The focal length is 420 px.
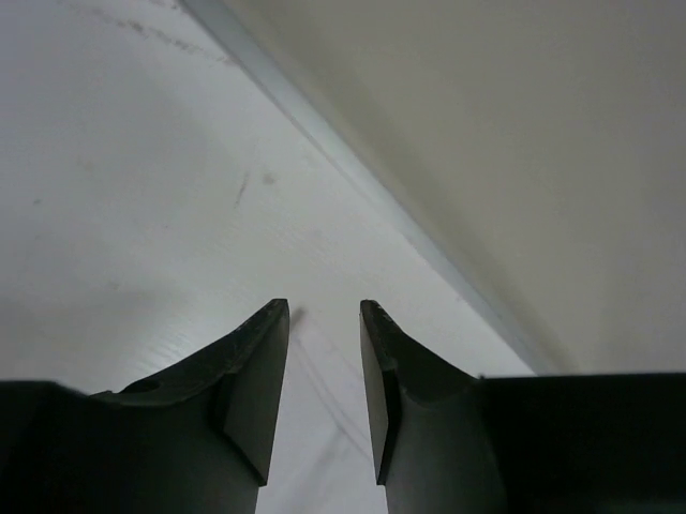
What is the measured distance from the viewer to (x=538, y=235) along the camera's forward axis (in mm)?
326

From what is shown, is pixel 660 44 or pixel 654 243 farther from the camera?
pixel 654 243

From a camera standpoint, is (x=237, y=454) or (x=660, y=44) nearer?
(x=237, y=454)

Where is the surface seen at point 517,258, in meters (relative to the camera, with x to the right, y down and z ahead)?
(0.158, -0.004, 0.362)

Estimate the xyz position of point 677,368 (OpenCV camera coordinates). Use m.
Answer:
(0.339, 0.105, 0.408)

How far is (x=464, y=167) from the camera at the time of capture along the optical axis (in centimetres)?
29.9

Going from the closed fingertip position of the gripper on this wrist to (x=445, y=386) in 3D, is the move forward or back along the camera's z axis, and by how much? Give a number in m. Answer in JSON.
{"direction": "back", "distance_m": 0.077}

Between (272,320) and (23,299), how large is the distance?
0.389ft

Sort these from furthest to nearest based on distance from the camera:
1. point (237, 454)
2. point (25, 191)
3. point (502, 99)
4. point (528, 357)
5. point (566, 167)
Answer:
1. point (528, 357)
2. point (566, 167)
3. point (502, 99)
4. point (25, 191)
5. point (237, 454)

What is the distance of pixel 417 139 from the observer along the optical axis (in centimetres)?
29.4

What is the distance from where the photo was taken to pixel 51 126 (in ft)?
0.59

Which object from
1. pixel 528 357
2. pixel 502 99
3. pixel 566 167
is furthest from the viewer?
pixel 528 357

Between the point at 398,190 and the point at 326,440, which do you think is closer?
the point at 326,440

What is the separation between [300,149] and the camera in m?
0.27

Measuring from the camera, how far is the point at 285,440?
24.6 centimetres

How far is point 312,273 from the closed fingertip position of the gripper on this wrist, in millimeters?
121

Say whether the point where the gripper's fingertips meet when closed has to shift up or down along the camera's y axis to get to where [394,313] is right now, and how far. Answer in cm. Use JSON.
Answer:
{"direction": "down", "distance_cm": 2.2}

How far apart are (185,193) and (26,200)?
69 mm

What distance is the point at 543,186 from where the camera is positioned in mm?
283

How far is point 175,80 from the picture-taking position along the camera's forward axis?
0.22m

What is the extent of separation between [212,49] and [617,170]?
250mm

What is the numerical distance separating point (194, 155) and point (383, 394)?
183 mm

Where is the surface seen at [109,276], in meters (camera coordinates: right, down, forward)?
(-0.104, 0.006, 0.191)

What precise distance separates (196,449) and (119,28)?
0.22m

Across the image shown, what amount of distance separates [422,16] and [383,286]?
0.17m

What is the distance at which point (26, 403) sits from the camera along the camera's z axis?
34mm

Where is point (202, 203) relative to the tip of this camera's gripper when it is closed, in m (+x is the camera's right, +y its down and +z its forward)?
(-0.067, -0.048, 0.074)
